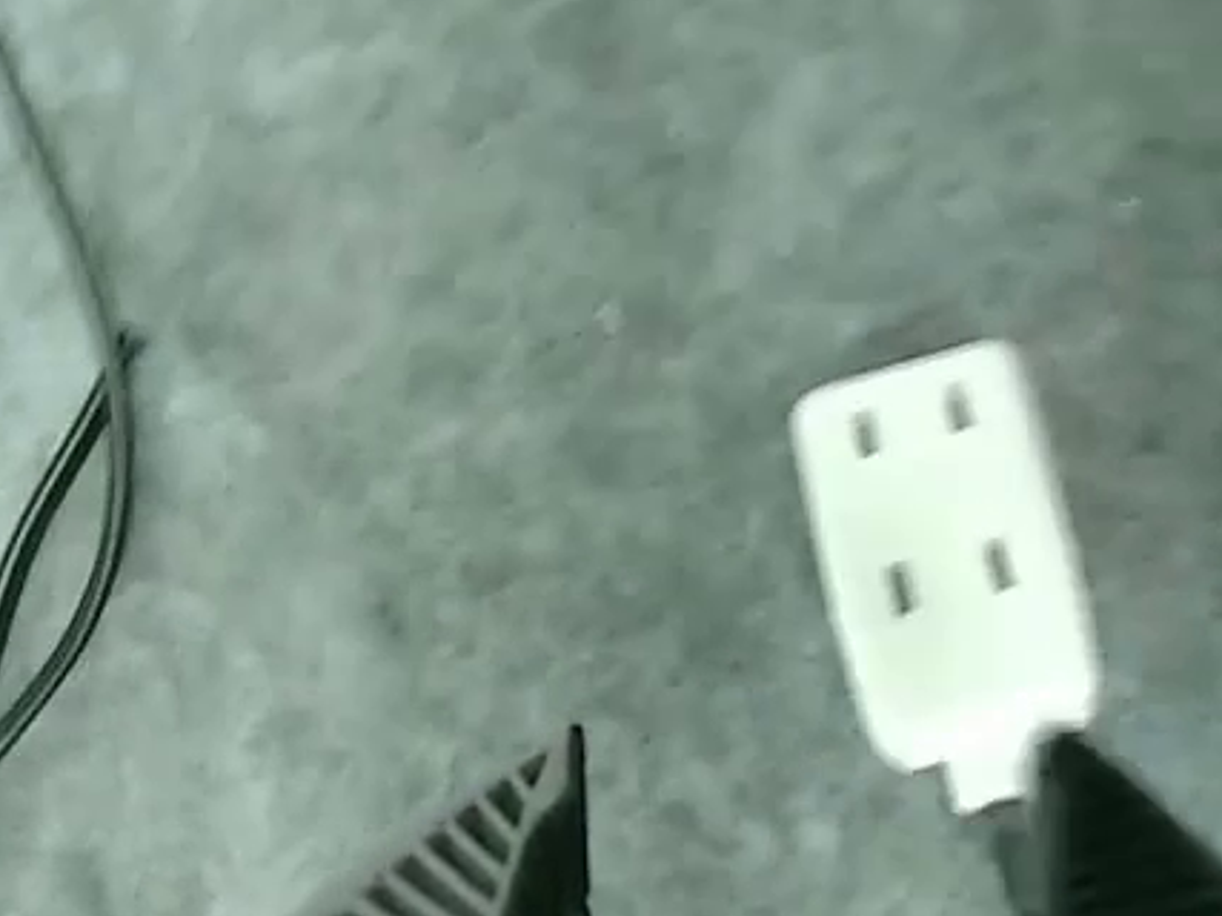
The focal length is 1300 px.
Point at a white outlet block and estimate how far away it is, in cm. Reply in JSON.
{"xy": [948, 562], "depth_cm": 15.9}
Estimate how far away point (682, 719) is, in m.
0.169
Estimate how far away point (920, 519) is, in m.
0.159
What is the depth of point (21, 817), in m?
0.181
